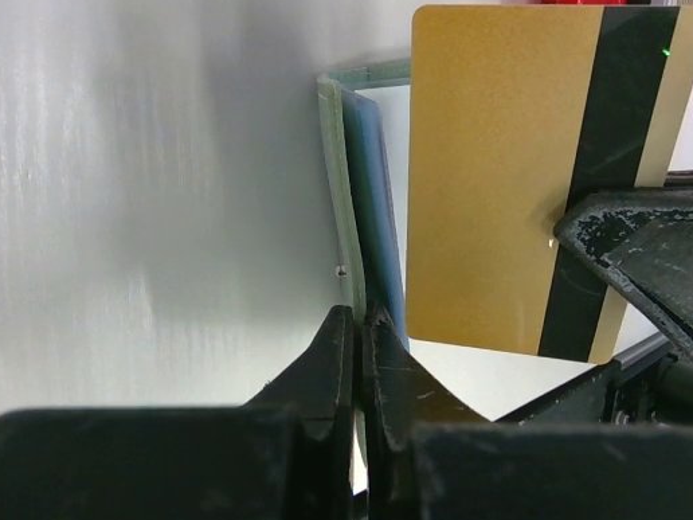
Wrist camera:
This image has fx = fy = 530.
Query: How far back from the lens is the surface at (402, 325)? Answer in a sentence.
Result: The surface at (402, 325) sits about 0.138 metres away.
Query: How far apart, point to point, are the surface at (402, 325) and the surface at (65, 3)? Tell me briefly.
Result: roughly 0.118 metres
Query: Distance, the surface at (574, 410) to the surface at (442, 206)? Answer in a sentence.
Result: My estimate is 0.337 metres.
